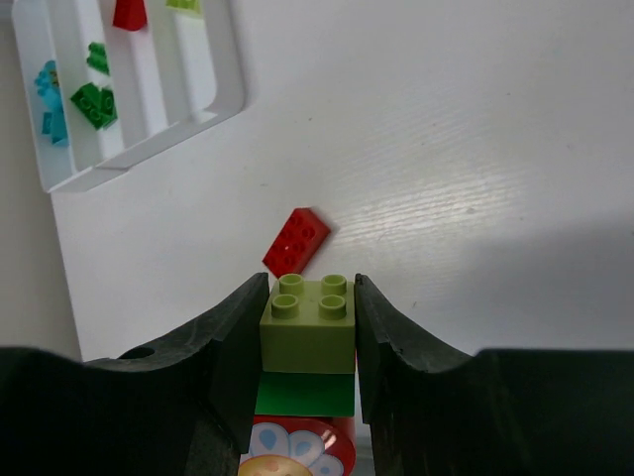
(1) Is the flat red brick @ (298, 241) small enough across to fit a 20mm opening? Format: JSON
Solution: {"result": false}
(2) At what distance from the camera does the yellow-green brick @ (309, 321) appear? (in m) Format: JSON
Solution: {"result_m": 0.126}
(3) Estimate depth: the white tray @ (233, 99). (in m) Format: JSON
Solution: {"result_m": 0.366}
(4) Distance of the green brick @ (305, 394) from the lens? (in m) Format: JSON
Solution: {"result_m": 0.135}
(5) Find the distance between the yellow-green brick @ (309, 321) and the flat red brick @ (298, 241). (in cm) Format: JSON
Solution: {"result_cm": 20.6}
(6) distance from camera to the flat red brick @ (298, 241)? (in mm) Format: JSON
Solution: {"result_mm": 330}
